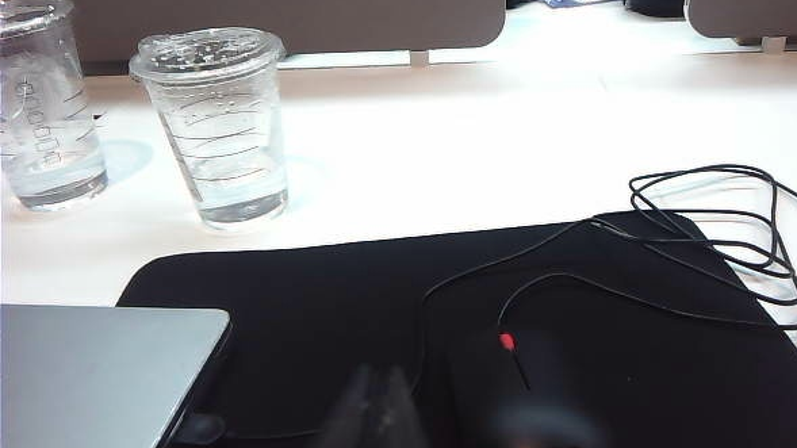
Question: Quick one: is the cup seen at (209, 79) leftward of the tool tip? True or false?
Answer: true

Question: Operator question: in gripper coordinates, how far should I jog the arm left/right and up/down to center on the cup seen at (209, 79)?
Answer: 13.9 cm left and 7.6 cm down

